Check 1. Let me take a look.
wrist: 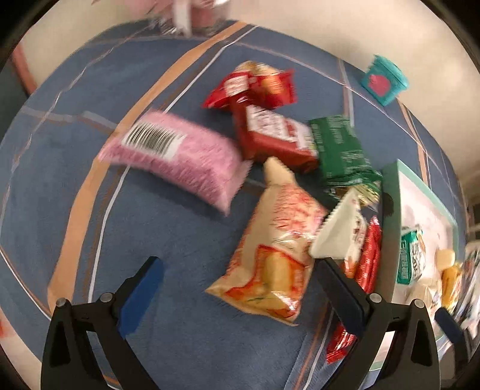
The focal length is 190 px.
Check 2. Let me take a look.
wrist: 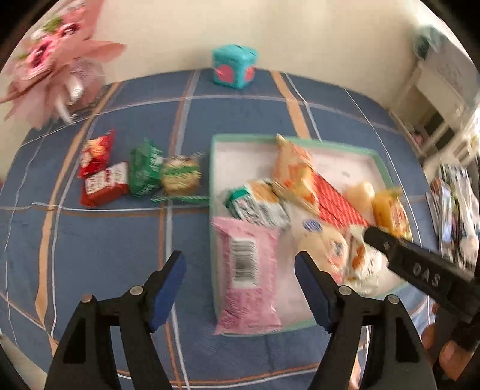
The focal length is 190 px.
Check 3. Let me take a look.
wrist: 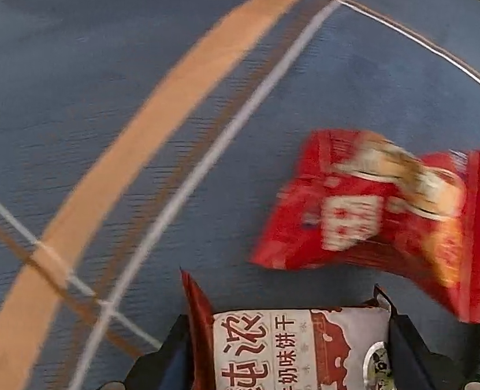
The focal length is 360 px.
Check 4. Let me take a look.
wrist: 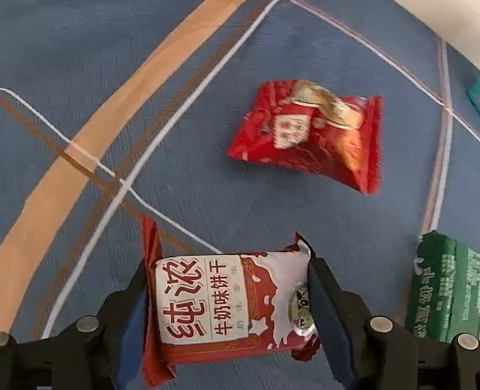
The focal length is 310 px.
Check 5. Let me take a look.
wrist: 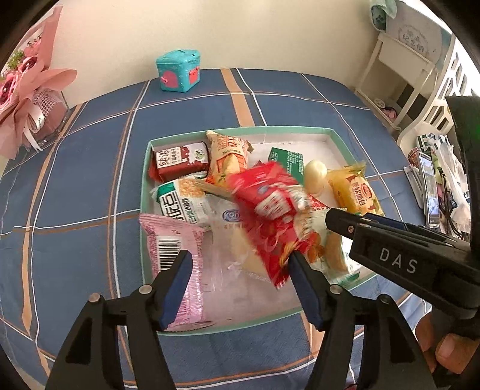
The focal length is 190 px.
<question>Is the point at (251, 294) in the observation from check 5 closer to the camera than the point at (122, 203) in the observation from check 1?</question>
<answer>No.</answer>
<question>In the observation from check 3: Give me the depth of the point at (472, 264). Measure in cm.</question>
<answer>9.2 cm.</answer>
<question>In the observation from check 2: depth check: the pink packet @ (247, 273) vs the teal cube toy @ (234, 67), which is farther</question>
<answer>The teal cube toy.</answer>
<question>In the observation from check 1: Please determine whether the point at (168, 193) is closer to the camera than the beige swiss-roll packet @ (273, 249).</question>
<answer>No.</answer>
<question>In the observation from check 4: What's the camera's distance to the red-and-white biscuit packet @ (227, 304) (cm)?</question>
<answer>9.9 cm.</answer>
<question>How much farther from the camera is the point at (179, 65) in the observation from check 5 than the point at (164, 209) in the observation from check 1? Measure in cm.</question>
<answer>13.1 cm.</answer>
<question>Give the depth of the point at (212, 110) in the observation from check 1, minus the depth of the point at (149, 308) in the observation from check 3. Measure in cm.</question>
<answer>4.5 cm.</answer>
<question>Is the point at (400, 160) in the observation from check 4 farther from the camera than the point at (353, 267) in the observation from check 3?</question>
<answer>Yes.</answer>
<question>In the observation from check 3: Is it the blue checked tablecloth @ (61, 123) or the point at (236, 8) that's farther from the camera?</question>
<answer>The point at (236, 8).</answer>
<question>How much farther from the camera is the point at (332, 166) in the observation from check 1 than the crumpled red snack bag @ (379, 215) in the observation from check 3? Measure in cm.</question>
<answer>3.7 cm.</answer>
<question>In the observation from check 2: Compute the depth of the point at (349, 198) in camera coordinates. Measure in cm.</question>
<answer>22.3 cm.</answer>
